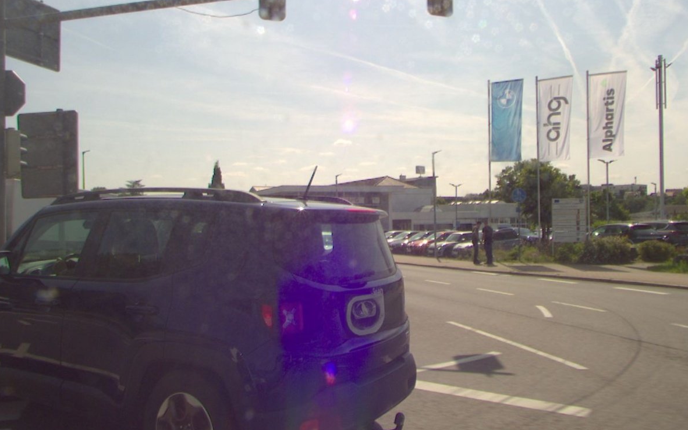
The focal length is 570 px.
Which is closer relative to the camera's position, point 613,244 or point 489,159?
point 613,244

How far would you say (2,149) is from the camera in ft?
37.3

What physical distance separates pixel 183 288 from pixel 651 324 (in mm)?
8493

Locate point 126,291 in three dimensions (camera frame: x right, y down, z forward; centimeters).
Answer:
(-128, 43, 334)

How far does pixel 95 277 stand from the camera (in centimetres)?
396

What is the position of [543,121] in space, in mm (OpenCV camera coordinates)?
(8936, -4052, 25762)

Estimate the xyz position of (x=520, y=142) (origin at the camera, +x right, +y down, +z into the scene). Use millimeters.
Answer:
(7896, -3115, 25842)

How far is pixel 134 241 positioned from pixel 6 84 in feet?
33.3

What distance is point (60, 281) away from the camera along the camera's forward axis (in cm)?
373

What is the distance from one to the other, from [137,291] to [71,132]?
699 inches

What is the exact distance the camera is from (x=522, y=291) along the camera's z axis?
577 inches

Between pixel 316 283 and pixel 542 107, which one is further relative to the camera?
pixel 542 107

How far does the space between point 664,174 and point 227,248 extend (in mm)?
38938

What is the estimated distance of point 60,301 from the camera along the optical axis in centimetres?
362

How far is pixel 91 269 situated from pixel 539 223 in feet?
80.1

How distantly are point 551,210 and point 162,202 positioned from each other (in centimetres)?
2548

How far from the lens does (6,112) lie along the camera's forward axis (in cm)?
1148

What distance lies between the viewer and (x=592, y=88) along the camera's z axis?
2539 centimetres

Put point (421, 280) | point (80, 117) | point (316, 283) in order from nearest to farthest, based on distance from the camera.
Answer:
point (316, 283)
point (421, 280)
point (80, 117)

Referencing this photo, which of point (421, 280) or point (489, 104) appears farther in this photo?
point (489, 104)

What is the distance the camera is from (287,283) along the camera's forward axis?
2.85m

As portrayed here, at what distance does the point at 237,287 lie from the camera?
2.97 metres

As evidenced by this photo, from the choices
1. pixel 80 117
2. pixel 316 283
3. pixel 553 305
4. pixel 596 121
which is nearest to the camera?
pixel 316 283
